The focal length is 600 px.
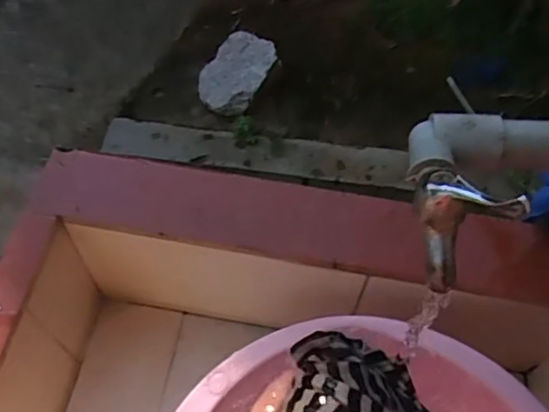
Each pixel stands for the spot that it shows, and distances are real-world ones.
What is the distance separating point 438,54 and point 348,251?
129.5 centimetres

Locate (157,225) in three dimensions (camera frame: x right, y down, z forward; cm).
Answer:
(-11.3, 1.9, 57.3)

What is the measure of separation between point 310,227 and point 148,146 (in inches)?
41.30

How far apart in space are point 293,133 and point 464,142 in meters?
1.164

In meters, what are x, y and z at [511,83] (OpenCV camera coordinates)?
(0.656, -0.338, 1.663)

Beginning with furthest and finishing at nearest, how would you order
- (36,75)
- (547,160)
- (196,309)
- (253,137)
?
1. (36,75)
2. (253,137)
3. (196,309)
4. (547,160)

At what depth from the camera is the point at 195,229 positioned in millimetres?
573

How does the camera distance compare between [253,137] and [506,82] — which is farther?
[506,82]

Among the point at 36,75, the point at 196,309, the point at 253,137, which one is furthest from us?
the point at 36,75

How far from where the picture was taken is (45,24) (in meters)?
1.713

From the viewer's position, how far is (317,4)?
1749 millimetres

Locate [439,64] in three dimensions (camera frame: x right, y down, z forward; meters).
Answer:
(0.464, -0.398, 1.687)

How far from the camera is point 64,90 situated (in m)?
1.643

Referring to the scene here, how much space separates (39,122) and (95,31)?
308mm

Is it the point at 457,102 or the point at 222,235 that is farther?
the point at 457,102

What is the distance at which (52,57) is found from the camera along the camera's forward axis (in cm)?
168.5

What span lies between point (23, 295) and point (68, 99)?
122.6 cm

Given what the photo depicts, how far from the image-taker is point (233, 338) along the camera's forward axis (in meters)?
0.698

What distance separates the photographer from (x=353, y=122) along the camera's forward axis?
167.6 cm

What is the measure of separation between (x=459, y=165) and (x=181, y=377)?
1.389 feet

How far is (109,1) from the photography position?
170.9 centimetres

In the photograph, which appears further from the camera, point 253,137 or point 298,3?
point 298,3

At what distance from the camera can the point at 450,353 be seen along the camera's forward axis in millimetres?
526
